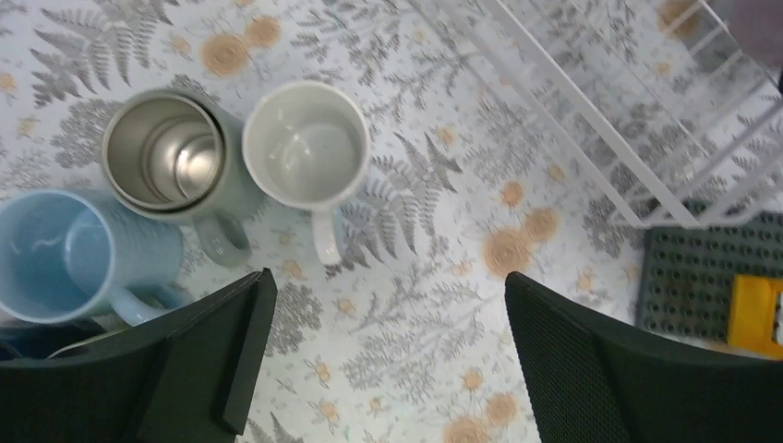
How far forward must the end effector still travel before its fingertips draw even with the white-and-blue cup? Use a full sentence. To be level with the white-and-blue cup, the gripper must still advance 4.5 inches.
Sideways move to line up with the white-and-blue cup, please. Use a full sentence. The lateral shift required before the jaws line up with the white-and-blue cup is 10.2 inches to the left.
